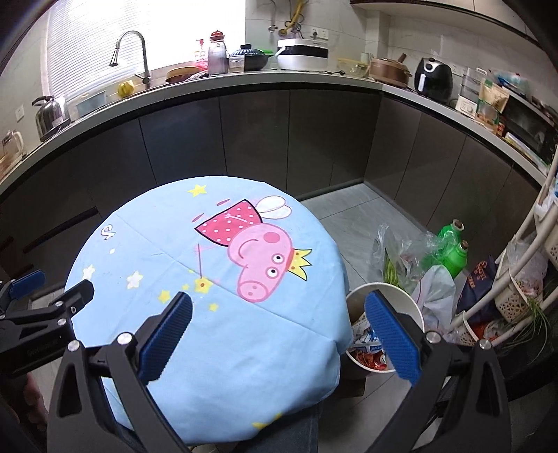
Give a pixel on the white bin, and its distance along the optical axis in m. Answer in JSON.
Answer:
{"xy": [412, 307], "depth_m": 0.380}

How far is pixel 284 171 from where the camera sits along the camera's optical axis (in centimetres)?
115.3

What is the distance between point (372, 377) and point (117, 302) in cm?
86.7

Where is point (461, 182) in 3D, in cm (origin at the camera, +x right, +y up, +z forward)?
(97.3, 26.6, 82.2)

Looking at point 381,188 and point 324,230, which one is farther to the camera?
point 381,188

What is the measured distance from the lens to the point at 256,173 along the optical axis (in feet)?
3.51

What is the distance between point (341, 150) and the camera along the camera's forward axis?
1243 mm

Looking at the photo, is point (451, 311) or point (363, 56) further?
point (363, 56)

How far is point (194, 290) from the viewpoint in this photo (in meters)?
0.30

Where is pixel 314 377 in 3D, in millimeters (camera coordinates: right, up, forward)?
(42, -179, 217)

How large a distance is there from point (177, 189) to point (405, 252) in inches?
39.46

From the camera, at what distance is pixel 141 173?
76.2 cm

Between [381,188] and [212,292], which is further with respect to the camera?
[381,188]

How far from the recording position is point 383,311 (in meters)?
0.09

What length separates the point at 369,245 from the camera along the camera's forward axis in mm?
1119

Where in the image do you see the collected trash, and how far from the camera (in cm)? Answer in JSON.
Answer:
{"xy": [366, 348], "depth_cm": 39.8}

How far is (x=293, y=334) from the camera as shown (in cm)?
25.6

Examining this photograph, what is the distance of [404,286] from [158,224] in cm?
98.0

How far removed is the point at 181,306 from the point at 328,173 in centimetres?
134.7
